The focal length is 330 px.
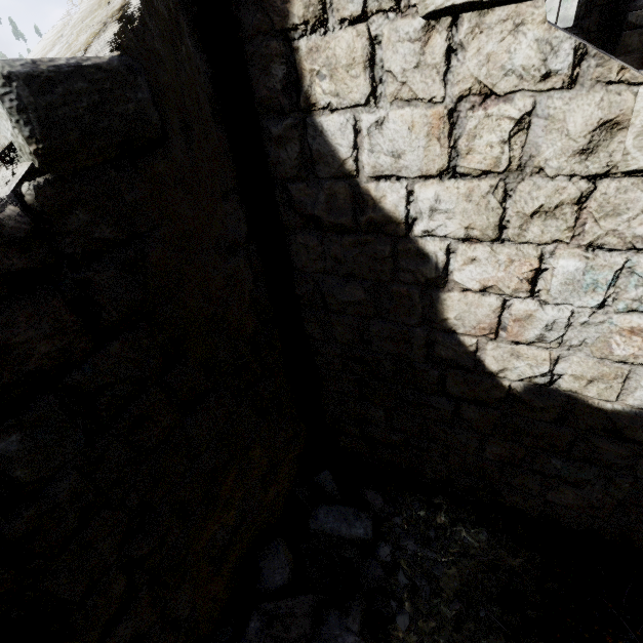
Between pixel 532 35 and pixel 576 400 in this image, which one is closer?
pixel 532 35

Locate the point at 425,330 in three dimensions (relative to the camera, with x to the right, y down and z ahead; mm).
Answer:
(1036, 88, 3280)

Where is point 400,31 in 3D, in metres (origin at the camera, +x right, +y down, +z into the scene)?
(0.48, -1.76, 1.99)

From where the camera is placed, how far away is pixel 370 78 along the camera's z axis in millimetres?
2196

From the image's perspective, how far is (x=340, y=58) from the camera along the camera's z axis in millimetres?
2197

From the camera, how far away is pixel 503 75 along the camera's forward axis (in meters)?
1.92

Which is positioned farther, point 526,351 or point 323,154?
point 526,351

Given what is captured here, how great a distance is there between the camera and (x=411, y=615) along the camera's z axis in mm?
3903

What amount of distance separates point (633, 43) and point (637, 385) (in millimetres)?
9474

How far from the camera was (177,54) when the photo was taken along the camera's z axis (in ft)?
6.92

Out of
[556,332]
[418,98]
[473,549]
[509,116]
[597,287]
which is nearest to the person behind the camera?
[509,116]

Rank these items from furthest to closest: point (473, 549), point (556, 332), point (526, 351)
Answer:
point (473, 549) > point (526, 351) > point (556, 332)

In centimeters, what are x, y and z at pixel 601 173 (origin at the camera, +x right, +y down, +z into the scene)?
(171, -91, 201)

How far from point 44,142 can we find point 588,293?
3.48 m

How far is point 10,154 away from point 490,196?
2.78m

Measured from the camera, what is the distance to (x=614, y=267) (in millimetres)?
2283

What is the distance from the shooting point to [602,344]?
2639 mm

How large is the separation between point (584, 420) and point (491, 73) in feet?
10.2

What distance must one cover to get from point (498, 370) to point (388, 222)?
182cm

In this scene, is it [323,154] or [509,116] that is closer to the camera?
[509,116]

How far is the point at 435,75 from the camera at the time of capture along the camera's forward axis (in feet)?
6.72

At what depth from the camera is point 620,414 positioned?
2.95 metres

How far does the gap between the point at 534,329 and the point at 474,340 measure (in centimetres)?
50
